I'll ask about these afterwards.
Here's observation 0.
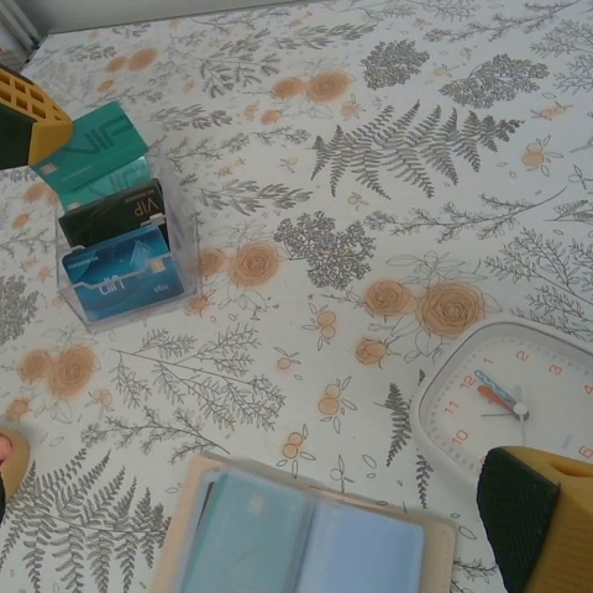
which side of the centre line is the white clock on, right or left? right
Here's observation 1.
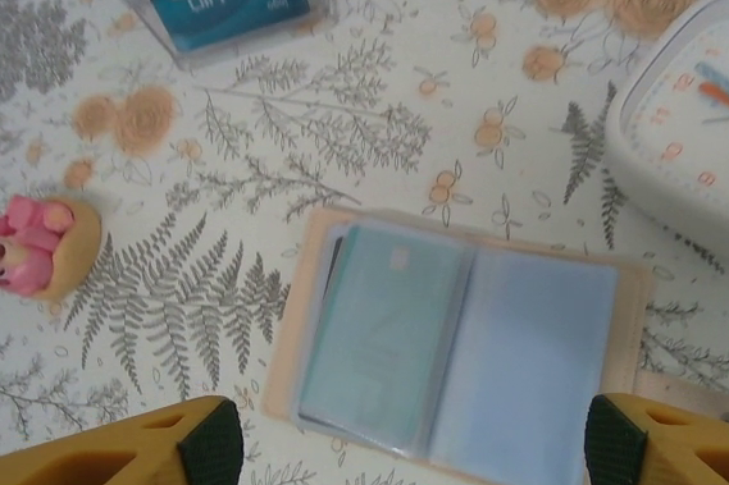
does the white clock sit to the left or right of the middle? right
